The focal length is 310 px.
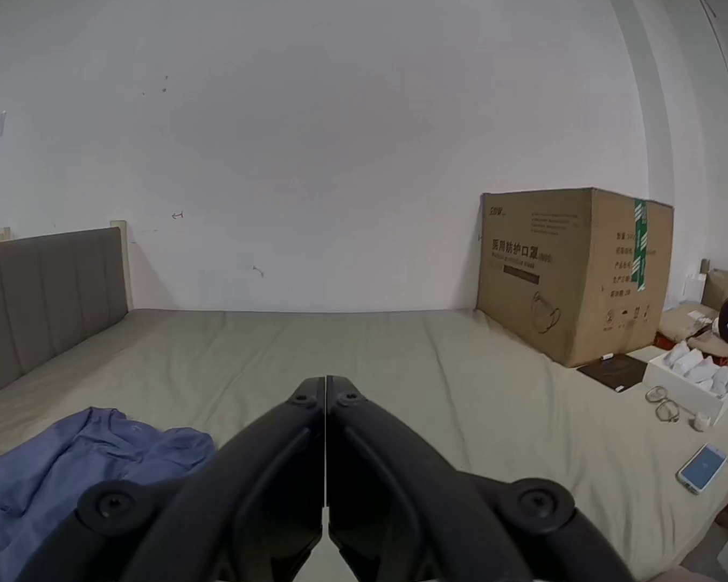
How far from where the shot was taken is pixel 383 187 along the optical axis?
1.15 m

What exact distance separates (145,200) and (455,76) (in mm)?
1430

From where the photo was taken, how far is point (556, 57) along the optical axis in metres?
1.10

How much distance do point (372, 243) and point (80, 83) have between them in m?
1.62

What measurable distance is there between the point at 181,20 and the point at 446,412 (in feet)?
5.68

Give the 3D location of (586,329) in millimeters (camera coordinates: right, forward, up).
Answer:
(634, 735, -126)

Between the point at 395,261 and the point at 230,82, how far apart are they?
39.34 inches

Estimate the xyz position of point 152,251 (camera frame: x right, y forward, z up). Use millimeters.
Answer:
(-867, 1054, 146)

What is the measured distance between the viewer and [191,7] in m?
0.79

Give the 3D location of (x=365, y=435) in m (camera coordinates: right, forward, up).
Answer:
(0.001, 0.079, -0.040)

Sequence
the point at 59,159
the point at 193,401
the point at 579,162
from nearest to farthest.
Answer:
the point at 193,401
the point at 59,159
the point at 579,162

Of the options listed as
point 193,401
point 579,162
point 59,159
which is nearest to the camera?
point 193,401

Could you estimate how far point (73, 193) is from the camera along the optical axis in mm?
908

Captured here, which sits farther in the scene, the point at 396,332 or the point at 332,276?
the point at 332,276

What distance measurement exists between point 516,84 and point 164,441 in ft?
5.76

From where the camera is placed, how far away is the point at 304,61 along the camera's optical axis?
38.14 inches

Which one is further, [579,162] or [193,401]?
[579,162]

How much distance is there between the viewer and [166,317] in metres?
1.02

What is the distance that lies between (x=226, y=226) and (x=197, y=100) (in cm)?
54.7

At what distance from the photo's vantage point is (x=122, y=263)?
98.3 centimetres

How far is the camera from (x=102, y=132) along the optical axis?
2.863 feet

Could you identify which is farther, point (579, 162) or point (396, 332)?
point (579, 162)

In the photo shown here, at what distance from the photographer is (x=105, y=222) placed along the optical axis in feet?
3.21
